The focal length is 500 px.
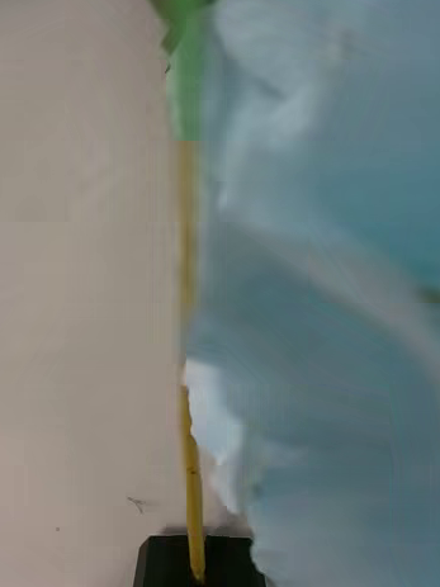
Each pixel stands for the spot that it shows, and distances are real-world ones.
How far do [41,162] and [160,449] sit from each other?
0.201 ft

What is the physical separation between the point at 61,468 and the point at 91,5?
0.091m

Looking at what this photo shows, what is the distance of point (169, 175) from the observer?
94 millimetres

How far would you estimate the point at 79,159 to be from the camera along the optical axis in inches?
3.73

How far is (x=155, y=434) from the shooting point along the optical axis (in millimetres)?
100

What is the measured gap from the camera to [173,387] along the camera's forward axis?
0.099 metres

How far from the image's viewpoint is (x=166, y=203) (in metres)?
0.095

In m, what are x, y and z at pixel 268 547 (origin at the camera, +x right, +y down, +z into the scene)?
(0.009, 0.050, 0.097)

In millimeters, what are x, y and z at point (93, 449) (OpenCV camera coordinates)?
(-26, 32, 100)

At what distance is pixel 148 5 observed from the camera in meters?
0.092

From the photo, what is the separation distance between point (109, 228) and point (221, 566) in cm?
6.8

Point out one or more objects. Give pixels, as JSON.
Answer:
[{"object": "blue flower", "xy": [346, 315]}]

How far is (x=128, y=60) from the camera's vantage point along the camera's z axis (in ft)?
0.306

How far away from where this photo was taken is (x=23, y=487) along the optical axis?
3.94 inches
